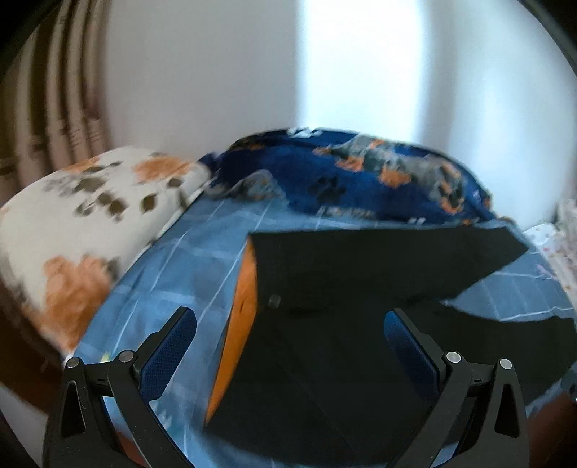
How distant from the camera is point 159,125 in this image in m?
0.569

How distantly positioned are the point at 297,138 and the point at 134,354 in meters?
0.565

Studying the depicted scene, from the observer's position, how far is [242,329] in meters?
0.252

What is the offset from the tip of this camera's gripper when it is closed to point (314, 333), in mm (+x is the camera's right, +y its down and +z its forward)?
(30, 69, 109)

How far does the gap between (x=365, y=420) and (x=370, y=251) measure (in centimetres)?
26.7

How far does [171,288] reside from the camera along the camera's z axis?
0.302 meters

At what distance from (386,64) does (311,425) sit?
75.3cm

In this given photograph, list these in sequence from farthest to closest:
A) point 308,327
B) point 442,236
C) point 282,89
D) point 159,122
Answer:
point 159,122 > point 282,89 > point 442,236 > point 308,327

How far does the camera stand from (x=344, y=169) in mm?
462

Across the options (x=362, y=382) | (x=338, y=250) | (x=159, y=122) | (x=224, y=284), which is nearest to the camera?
(x=362, y=382)

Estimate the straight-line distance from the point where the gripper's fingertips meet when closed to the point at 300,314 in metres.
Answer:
0.149

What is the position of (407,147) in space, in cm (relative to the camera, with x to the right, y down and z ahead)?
(33.1, -27.1, 51.5)

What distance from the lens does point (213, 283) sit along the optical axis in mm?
317

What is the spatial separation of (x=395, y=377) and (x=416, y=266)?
203 mm

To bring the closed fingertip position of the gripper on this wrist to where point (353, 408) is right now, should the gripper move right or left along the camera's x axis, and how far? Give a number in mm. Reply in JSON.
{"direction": "right", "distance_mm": 66}

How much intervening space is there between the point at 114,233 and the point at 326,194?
17.60 inches

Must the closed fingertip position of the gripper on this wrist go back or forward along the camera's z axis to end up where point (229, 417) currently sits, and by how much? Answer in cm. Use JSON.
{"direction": "forward", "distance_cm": 2.7}

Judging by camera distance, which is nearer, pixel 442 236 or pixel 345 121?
pixel 442 236

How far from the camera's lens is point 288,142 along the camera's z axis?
0.522 meters

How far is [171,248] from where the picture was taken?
1.214 feet

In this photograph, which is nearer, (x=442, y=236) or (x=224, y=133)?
(x=442, y=236)

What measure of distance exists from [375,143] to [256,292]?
0.492 m

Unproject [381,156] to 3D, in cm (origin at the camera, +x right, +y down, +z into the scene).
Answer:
(22.8, -21.6, 48.3)

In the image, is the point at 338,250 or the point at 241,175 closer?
the point at 338,250

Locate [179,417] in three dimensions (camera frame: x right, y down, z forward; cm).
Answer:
(-11.8, 18.6, 16.1)

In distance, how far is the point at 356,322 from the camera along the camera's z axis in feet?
0.825

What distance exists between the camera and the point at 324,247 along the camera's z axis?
0.367 meters
